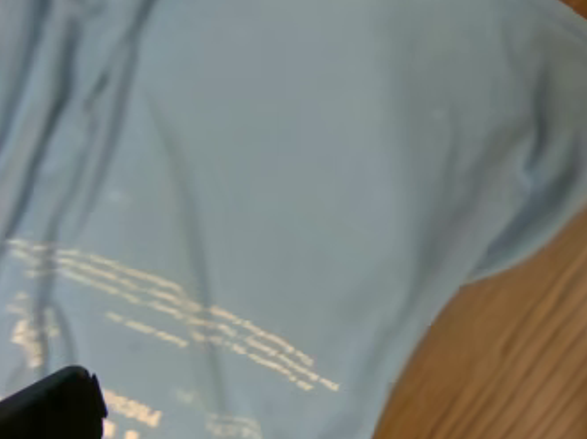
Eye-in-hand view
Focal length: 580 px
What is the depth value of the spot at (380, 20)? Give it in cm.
about 30.0 cm
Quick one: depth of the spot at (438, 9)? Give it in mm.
about 291 mm
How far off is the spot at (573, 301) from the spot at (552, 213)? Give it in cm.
about 5.4 cm
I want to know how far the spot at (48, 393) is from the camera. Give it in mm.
about 88 mm
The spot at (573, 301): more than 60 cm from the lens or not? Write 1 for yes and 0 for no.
0
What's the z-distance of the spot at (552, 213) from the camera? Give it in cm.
about 30.3 cm
